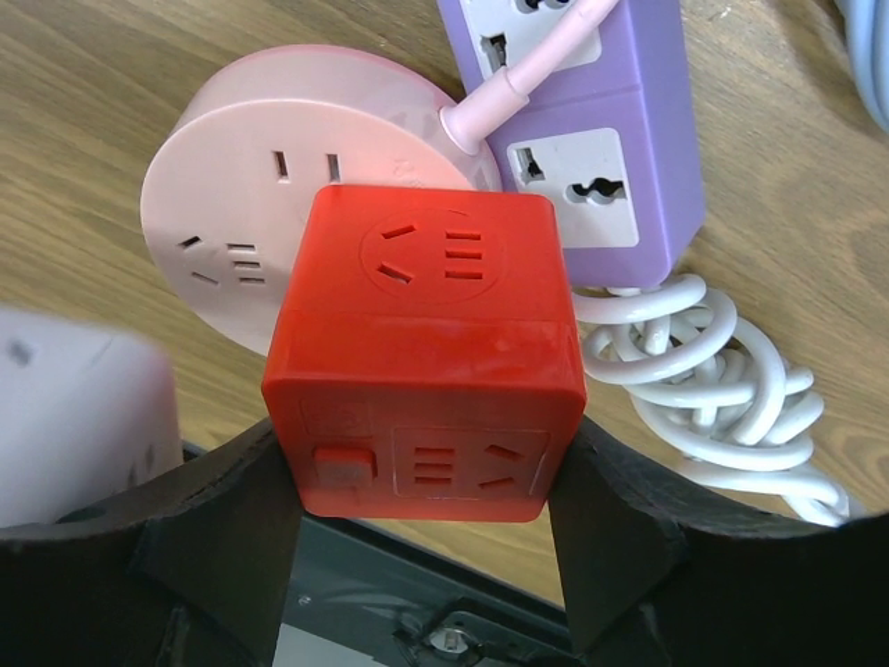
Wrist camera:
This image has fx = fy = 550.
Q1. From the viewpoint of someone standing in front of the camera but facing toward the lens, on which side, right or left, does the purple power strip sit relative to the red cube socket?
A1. left

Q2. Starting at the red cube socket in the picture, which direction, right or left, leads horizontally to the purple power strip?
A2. right

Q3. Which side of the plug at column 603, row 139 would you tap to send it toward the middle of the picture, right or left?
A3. right

